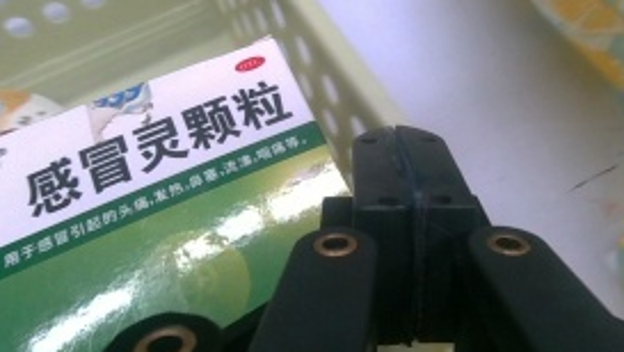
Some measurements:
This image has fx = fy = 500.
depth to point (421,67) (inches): 8.4
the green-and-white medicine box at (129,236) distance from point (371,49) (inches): 5.7
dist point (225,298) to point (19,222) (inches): 1.9
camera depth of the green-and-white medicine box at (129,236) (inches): 4.2
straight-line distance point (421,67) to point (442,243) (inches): 5.6
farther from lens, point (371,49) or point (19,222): point (371,49)
